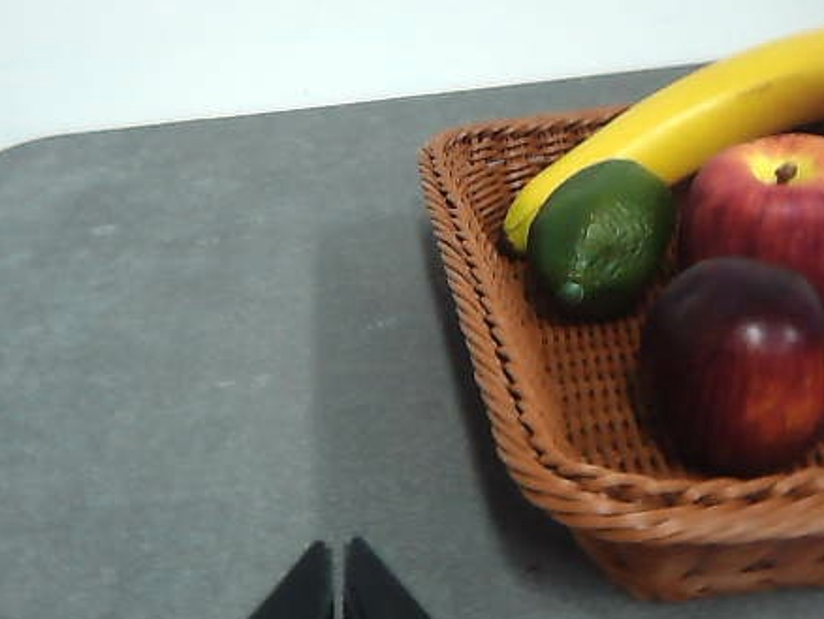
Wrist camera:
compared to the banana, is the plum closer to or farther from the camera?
Closer
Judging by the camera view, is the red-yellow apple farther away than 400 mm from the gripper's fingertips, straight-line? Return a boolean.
False
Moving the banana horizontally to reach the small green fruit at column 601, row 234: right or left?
Left
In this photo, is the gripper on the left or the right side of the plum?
Left
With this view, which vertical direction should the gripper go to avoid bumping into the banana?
Down
